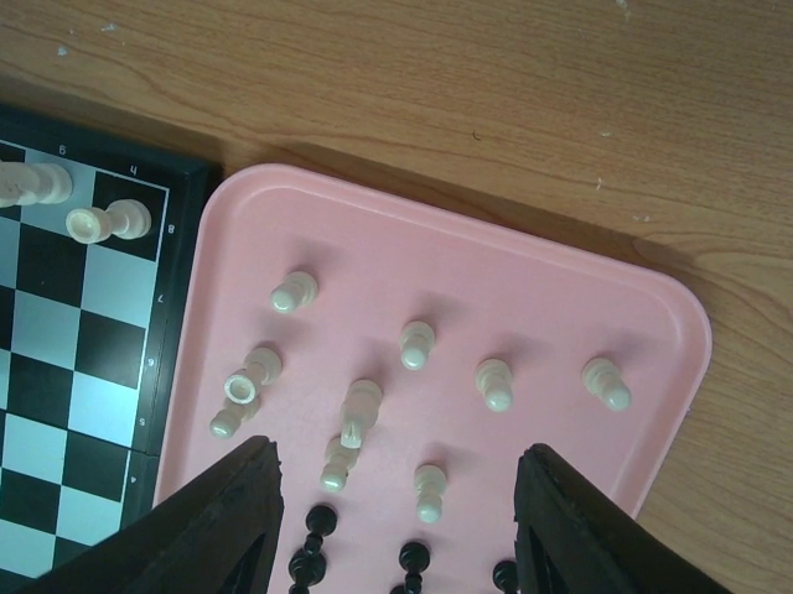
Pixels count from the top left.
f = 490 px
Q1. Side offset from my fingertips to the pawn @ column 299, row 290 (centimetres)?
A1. 4.4cm left.

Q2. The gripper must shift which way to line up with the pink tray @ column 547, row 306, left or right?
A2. Right.

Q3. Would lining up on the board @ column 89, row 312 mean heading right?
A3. No.

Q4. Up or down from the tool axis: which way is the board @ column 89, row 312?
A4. Down.

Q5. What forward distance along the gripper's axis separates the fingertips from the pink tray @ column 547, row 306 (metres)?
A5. 0.117m.

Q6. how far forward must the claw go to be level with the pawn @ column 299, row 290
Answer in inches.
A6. 4.4in.

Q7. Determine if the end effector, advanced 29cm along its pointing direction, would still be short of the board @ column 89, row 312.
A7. No.

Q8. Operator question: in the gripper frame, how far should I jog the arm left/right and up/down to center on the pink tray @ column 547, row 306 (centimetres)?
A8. 6.2cm right; 2.3cm down.

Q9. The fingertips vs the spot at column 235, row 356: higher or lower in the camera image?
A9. Lower.

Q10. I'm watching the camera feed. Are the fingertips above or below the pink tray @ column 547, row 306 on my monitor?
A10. Below.

